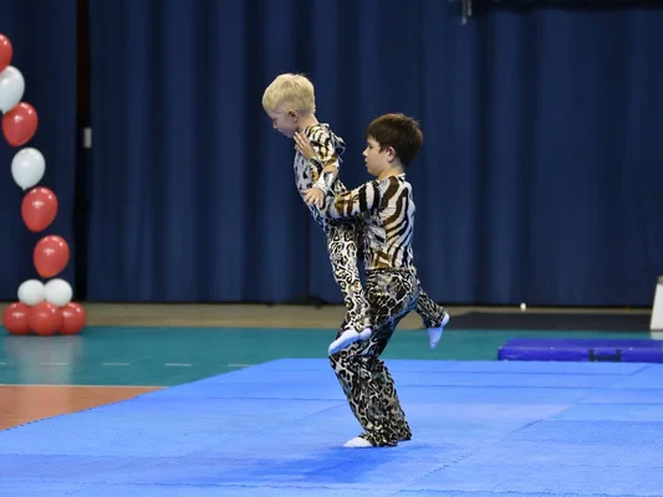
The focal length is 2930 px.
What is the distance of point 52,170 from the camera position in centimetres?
2490

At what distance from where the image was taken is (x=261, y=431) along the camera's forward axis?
1055cm

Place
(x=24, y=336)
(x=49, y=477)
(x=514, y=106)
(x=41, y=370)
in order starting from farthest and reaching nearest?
1. (x=514, y=106)
2. (x=24, y=336)
3. (x=41, y=370)
4. (x=49, y=477)

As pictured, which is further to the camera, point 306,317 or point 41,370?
point 306,317

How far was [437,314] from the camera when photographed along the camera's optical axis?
996cm

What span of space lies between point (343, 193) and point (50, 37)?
1538 centimetres

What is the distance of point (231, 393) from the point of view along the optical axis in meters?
12.9

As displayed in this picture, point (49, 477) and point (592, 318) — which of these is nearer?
point (49, 477)

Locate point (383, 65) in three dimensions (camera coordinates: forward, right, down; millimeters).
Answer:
(23844, 425, -1494)

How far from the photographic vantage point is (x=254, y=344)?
717 inches

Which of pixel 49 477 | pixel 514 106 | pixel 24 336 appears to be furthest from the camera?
pixel 514 106

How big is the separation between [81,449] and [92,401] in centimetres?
297

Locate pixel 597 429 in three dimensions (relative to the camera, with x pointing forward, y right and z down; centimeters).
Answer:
(1056, 96, 65)

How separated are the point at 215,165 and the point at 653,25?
3.98 metres

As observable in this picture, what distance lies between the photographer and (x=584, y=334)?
19205mm

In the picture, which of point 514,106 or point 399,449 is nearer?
point 399,449

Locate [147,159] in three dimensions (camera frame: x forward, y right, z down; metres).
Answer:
(24.78, -1.56, -0.75)

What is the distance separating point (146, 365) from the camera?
1580 cm

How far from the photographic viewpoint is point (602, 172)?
76.1 feet

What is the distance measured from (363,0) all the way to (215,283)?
110 inches

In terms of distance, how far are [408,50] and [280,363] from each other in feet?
28.1

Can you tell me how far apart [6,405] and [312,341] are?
20.6 ft

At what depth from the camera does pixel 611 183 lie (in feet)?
76.1
